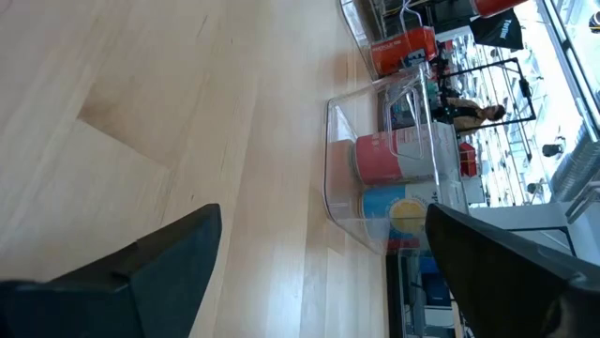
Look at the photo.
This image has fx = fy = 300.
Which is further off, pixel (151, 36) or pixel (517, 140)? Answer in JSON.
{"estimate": "pixel (517, 140)"}
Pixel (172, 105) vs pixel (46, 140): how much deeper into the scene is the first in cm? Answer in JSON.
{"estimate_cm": 5.0}
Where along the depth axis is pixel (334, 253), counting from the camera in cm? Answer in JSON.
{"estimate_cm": 30.1}
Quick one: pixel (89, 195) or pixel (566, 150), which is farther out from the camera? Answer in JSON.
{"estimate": "pixel (566, 150)"}
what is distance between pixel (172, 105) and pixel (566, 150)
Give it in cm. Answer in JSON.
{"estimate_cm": 442.4}
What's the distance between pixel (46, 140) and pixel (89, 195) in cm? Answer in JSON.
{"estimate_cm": 2.3}
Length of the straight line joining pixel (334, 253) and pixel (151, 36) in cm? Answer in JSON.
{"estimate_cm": 23.9}
